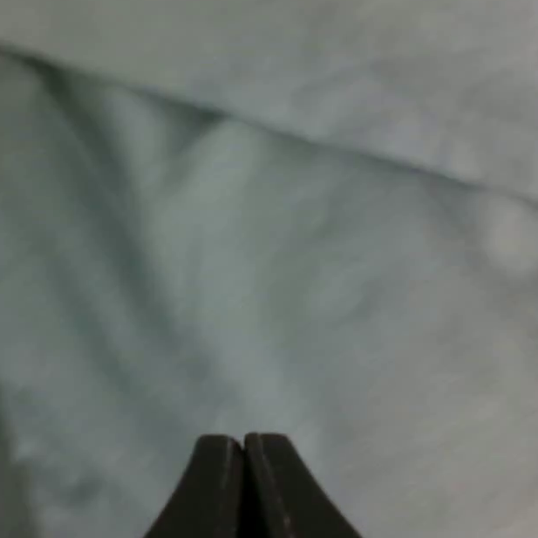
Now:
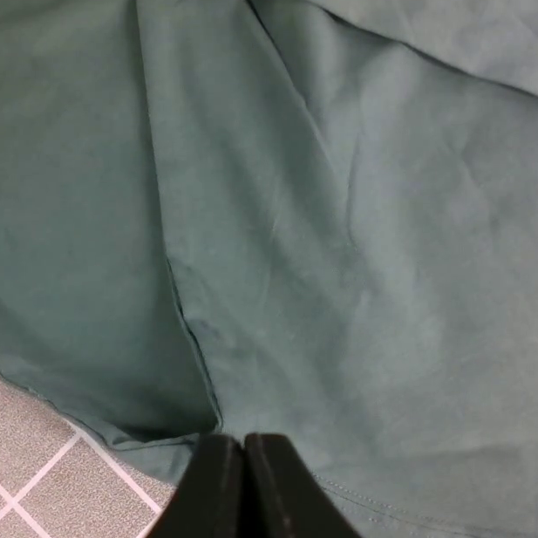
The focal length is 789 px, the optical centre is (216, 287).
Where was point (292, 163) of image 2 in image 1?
[126, 264]
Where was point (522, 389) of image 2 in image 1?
[413, 501]
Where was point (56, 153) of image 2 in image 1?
out of view
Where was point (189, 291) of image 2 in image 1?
[19, 428]
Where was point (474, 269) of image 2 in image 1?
[346, 367]
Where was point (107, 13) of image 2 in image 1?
out of view
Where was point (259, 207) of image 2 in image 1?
[92, 319]
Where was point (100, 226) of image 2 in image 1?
out of view
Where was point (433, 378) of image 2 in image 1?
hidden
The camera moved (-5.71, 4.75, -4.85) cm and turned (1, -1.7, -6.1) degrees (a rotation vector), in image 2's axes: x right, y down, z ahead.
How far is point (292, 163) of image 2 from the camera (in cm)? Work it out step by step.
Same point in image 1: (126, 264)
Lens distortion: small
Without the rotation = (126, 264) rotated by (-1, 1.7, 6.1) degrees = (152, 270)
Parallax in x = 152 - 292 = -140 px
Pixels from centre = 152 - 216 = -64 px
Depth = (focal length × move right - pixels from centre × move ahead) / parallax = (789 × (-5.71) - (-64) × (-4.85)) / (-140) = (-4505.19 - 310.4) / (-140) = -4815.59 / (-140) = 34.4 cm
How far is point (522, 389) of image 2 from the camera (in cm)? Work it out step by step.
Same point in image 1: (413, 501)
Lens distortion: small
Without the rotation = (413, 501) rotated by (-1, 1.7, 6.1) degrees = (414, 539)
Parallax in y = 539 - 389 = 150 px
Pixels from centre = 539 - 287 = 252 px
Depth = (focal length × move down - pixels from centre × move ahead) / parallax = (789 × 4.75 - 252 × (-4.85)) / 150 = (3747.75 - (-1222.2)) / 150 = 4969.95 / 150 = 33.1 cm
